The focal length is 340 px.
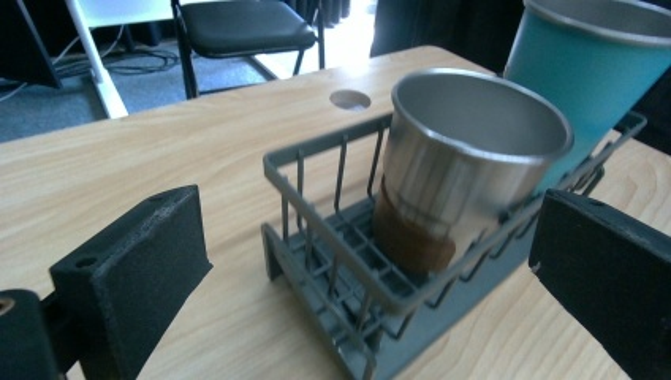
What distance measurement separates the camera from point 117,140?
12.52 inches

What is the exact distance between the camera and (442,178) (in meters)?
0.138

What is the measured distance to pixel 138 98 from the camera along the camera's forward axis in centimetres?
150.5

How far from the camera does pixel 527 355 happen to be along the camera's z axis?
20.4cm

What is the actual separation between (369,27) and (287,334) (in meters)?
2.580

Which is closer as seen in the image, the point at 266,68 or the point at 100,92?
the point at 100,92

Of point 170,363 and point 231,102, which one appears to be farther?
point 231,102

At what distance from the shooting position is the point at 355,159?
0.329m

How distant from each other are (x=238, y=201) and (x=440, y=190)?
0.590 ft

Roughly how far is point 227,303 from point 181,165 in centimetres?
14.4

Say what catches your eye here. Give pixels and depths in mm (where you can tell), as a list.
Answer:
- steel cup (462,159): 128 mm
- dark wire rack (348,262)
- teal cup (594,65): 167 mm

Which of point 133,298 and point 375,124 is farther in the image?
point 375,124

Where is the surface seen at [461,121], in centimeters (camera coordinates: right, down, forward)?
(7.1, -3.9, 19.4)

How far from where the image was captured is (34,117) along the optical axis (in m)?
1.339

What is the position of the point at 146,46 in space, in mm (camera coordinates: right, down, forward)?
(-1012, -769, 1824)

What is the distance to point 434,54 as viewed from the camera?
0.551 metres

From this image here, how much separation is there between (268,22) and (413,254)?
1.081 meters

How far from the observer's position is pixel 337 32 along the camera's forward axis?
2.325 m
